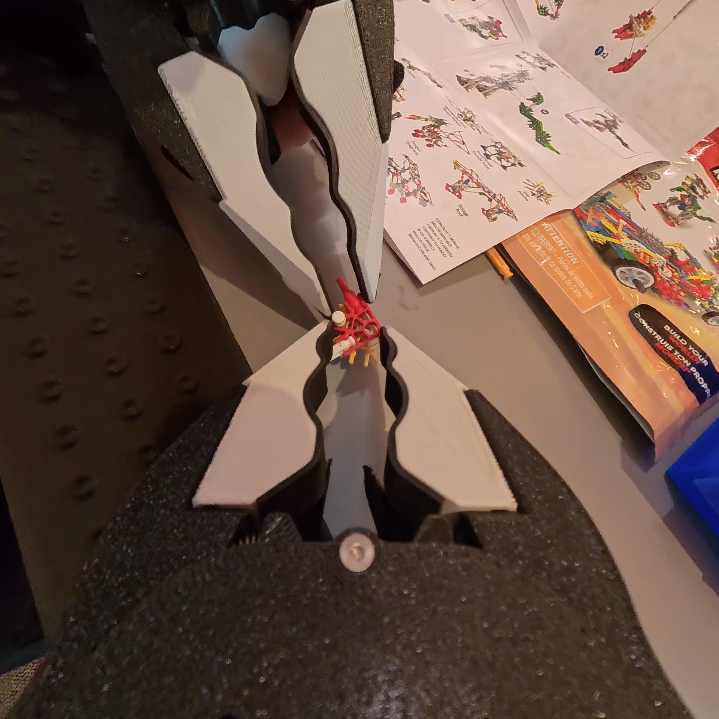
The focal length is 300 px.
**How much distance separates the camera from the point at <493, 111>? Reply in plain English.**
0.251 m from the camera.

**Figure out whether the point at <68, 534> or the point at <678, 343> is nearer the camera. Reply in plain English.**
I'd say the point at <68, 534>.

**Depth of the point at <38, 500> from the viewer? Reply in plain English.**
The point at <38, 500> sits about 0.114 m away.

